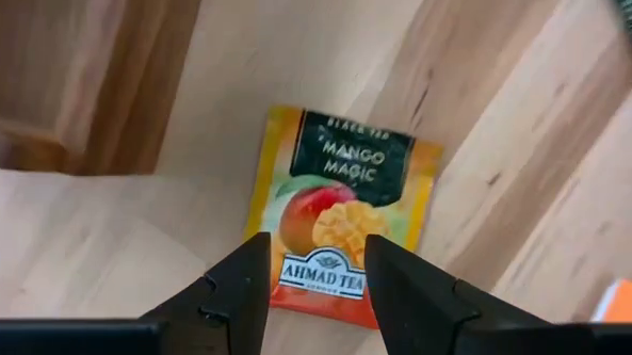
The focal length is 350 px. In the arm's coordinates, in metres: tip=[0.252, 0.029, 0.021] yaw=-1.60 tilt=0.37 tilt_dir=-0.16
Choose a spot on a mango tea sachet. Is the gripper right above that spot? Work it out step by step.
Mango tea sachet: at (339, 210)
Where the gripper would land: (318, 244)
Error right in the picture: about 0.008 m
Error up in the picture: about 0.013 m
Picture right, in the arm's axes = (cos(yaw), sin(yaw)) = (cos(-1.60), sin(-1.60)) = (-0.029, -1.000)
Picture up, in the arm's axes = (-sin(yaw), cos(yaw)) = (1.000, -0.029)
Move = error right * picture right + error up * picture up = 0.008 * (-0.029, -1.000) + 0.013 * (1.000, -0.029) = (0.013, -0.008) m
Goal = tip + move = (0.252, 0.029) + (0.013, -0.008) = (0.265, 0.021) m
Length of the move = sqrt(0.013^2 + (-0.008)^2) = 0.015 m
Lined up (within 0.02 m)? 0.015 < 0.02, so yes
